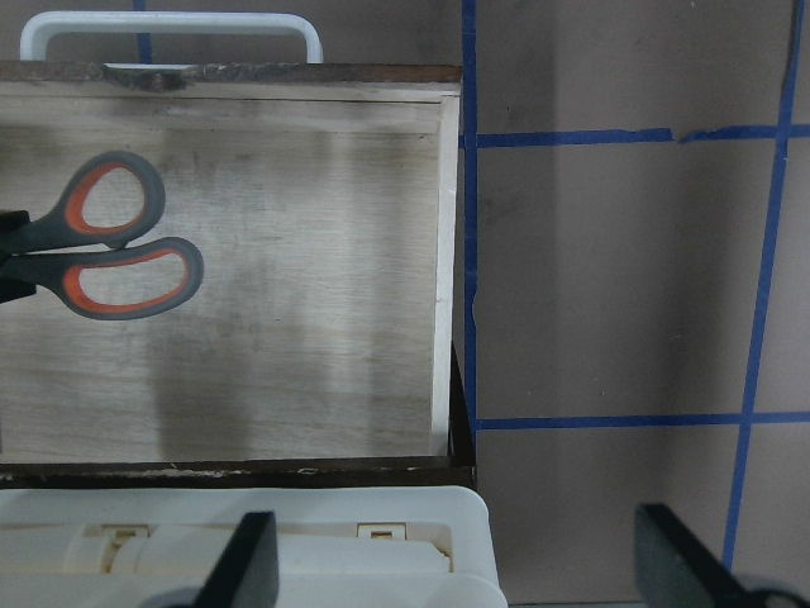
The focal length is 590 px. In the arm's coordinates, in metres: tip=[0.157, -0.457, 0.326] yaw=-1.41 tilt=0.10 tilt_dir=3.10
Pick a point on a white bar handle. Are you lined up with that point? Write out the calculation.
White bar handle: pixel (48, 24)
Where the gripper would land: (437, 349)
Gap right in the picture ~ -0.209 m
Gap up in the picture ~ 0.182 m
Picture right, in the arm's axes = (cos(yaw), sin(yaw)) = (cos(-1.41), sin(-1.41)) = (0.160, -0.987)
Picture up, in the arm's axes = (-sin(yaw), cos(yaw)) = (0.987, 0.160)
Move = gap right * picture right + gap up * picture up = -0.209 * (0.160, -0.987) + 0.182 * (0.987, 0.160) = (0.146, 0.235) m
New position = tip + move = (0.157, -0.457) + (0.146, 0.235) = (0.303, -0.222) m
Distance to move = sqrt(0.146**2 + 0.235**2) = 0.277 m
Lined up (within 0.02 m)? 0.277 >= 0.02, so no
